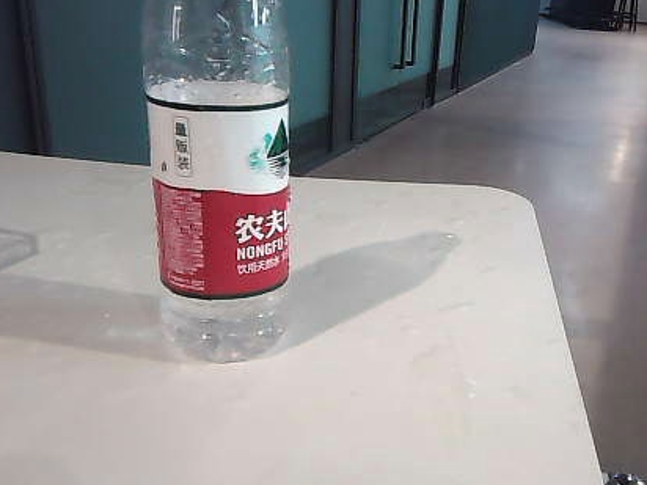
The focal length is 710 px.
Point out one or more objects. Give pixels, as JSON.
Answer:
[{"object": "mineral water bottle", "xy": [215, 124]}]

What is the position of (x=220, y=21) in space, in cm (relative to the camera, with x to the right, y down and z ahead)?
(-4.2, -9.2, 30.5)

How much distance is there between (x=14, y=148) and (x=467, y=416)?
77.46 inches

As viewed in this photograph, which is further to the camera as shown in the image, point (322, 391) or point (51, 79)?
point (51, 79)

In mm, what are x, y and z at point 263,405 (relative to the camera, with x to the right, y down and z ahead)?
(-28, 75, 334)

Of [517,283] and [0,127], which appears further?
[0,127]

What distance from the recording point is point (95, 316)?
16.33 inches

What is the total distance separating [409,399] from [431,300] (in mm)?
110

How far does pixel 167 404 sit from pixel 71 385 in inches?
1.93

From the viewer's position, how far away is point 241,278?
342mm

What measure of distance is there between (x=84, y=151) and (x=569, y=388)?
7.090 ft

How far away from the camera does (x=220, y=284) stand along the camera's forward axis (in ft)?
1.119

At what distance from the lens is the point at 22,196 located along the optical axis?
0.604m

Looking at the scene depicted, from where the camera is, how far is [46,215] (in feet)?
1.855

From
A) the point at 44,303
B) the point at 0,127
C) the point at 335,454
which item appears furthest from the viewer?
the point at 0,127

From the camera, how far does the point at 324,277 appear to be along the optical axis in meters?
0.468

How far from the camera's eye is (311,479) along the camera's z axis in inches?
11.24

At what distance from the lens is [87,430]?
31.7 cm
